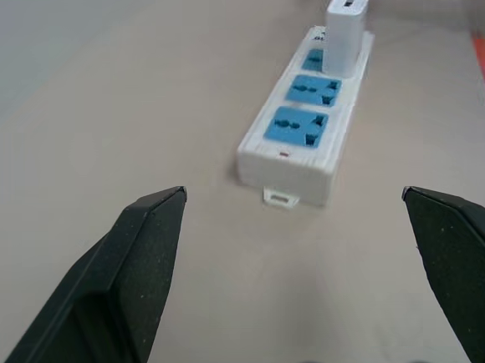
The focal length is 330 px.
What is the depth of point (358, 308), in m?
0.16
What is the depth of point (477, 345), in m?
0.07
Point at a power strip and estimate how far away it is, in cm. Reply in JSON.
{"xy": [308, 131], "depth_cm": 19.3}
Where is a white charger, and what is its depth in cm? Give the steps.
Location: (346, 25)
Endpoints: (326, 30), (362, 36)
Apparent span = √((362 − 326)² + (36 − 30)²) = 36 px
Real span ≈ 2.4 cm
Depth = focal length × real span / apparent span = 330 × 2.4 / 36 = 22.0 cm
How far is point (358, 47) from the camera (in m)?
0.22
